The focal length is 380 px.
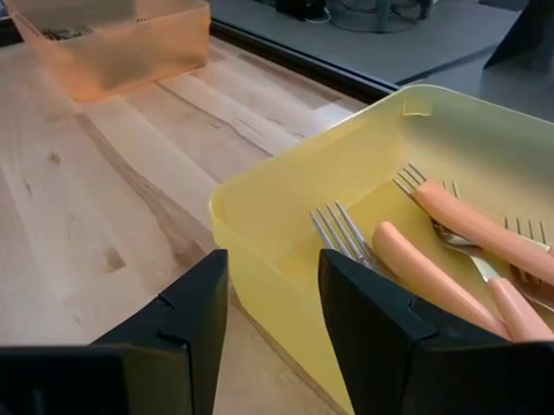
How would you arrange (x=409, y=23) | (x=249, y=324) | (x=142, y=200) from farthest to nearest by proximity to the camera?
(x=409, y=23), (x=142, y=200), (x=249, y=324)

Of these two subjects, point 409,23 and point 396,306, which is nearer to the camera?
point 396,306

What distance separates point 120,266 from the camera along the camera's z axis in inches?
8.78

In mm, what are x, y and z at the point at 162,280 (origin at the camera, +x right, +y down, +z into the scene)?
(-67, 43, 216)

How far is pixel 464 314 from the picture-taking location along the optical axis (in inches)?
7.33

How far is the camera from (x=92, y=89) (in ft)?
1.26

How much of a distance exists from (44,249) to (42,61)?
34.5 cm

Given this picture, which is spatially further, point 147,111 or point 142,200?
point 147,111

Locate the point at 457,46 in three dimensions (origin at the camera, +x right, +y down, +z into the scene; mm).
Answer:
(1335, -1196, 2880)

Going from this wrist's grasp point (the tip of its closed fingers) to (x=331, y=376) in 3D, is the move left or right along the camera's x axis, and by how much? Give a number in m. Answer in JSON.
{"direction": "right", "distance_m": 0.020}

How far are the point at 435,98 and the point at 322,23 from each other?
3.50 meters

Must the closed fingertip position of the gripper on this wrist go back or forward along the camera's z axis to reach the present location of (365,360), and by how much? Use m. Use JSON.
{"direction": "back", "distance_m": 0.031}

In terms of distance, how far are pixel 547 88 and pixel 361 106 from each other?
2614 mm

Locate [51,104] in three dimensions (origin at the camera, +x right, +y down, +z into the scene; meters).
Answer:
(-0.244, -0.112, 0.386)

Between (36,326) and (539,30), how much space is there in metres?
3.21

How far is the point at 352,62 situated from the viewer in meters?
2.69

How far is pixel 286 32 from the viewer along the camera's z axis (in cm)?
321.4

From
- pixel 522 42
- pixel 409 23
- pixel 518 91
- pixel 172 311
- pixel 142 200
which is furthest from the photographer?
pixel 409 23

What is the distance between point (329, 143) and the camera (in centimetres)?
21.7

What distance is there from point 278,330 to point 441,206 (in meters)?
0.13

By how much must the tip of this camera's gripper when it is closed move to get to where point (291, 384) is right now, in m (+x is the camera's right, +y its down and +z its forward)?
(0.004, 0.063, 0.064)

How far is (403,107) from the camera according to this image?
25.4cm

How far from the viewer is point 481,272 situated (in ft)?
0.67

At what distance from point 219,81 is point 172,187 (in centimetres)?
19.3

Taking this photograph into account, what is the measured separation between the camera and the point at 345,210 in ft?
0.83

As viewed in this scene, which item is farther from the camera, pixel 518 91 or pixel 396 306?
pixel 518 91

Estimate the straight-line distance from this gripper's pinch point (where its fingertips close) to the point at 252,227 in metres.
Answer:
0.09
